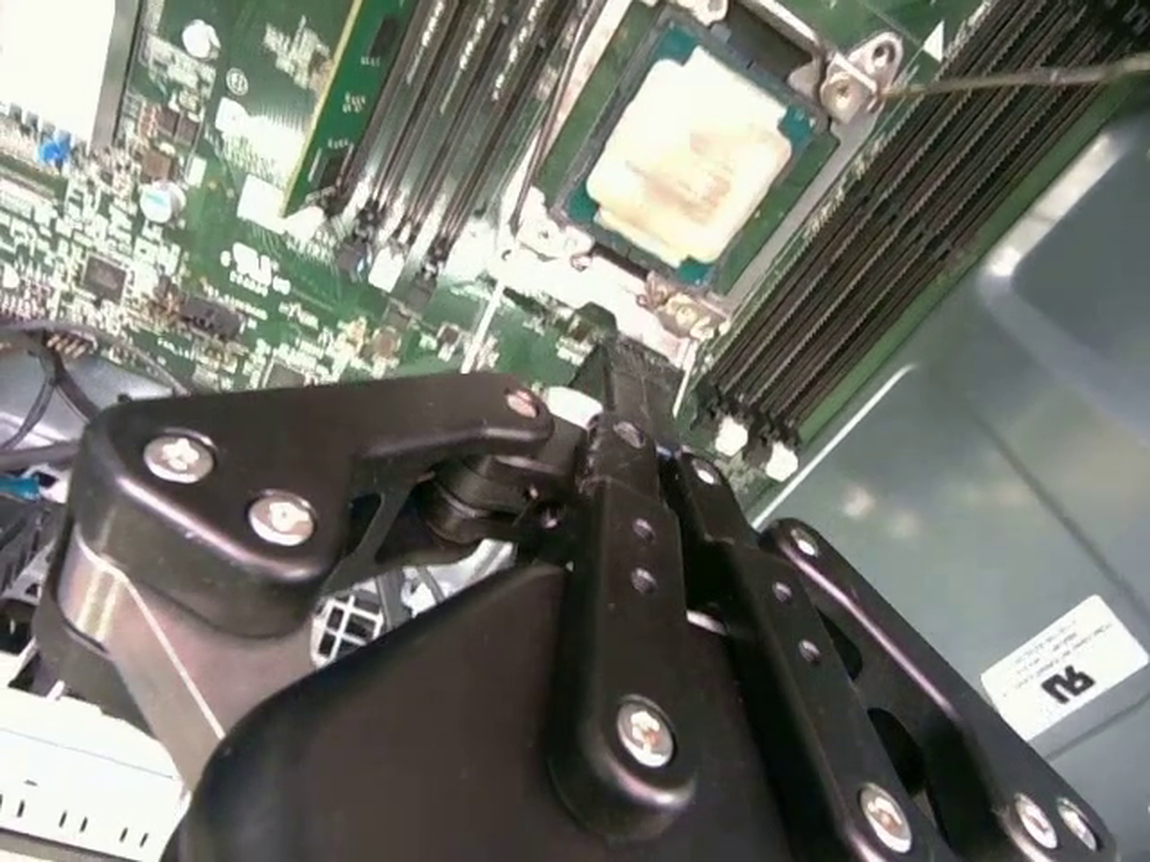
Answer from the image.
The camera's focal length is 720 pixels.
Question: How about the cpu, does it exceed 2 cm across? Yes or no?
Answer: yes

